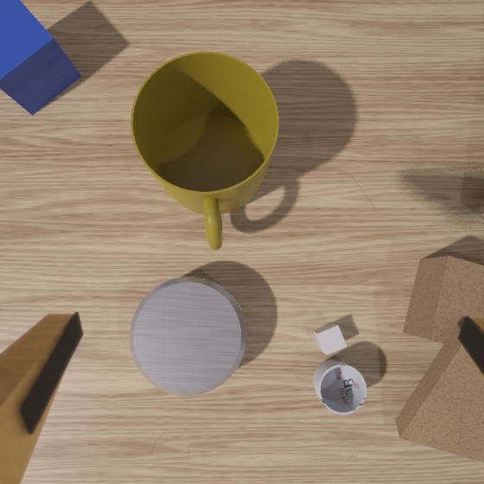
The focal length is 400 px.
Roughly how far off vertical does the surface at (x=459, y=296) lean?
Roughly 90°.
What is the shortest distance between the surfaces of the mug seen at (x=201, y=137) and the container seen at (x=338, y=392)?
Roughly 12 centimeters.
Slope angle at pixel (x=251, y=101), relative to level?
Roughly 89°.
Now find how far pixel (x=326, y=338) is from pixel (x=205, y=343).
Roughly 9 centimeters.
